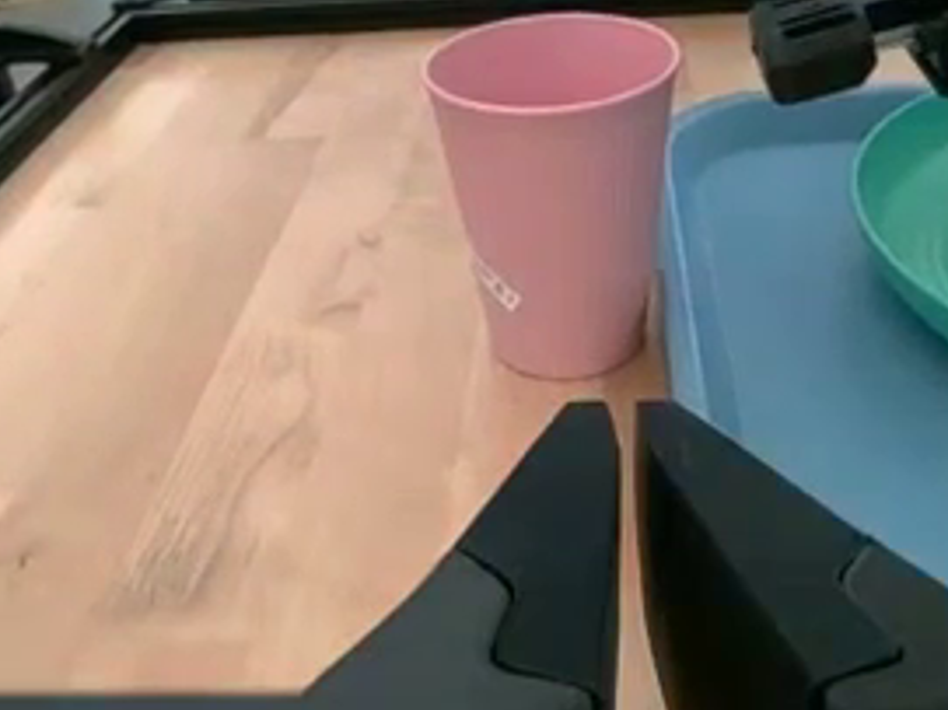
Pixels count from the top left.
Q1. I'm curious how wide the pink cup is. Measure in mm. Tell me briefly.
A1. My estimate is 66 millimetres.

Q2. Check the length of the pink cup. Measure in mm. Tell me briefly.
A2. It comes to about 124 millimetres.

